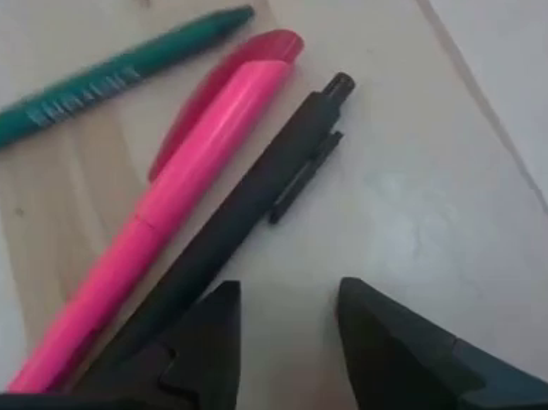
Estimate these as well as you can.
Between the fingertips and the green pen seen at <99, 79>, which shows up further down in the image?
The fingertips

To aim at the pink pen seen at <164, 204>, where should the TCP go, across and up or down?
Left: 1.2 inches, up: 0.8 inches

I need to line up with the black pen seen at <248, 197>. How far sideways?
Left: 0.4 inches

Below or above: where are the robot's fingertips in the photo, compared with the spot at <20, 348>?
Above

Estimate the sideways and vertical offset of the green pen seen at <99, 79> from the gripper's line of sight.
Left: 2.0 inches, up: 1.9 inches

